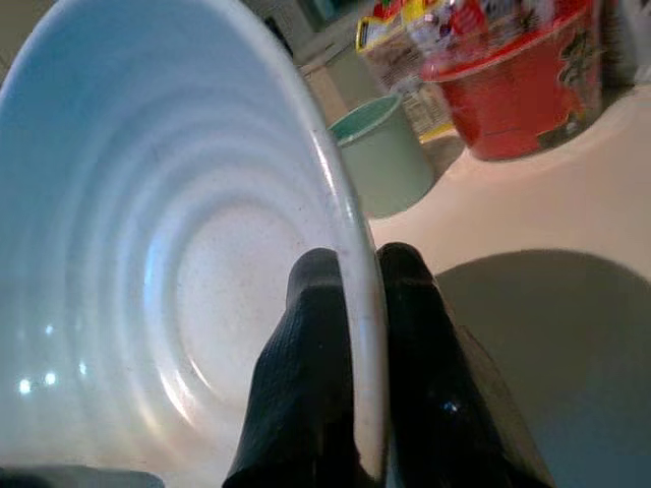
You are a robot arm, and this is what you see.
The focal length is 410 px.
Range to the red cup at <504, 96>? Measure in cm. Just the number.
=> 28.8
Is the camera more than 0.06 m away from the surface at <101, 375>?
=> Yes
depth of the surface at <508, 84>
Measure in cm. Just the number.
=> 28.0
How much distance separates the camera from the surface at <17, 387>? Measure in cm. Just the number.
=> 15.0
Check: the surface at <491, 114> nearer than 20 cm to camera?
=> No
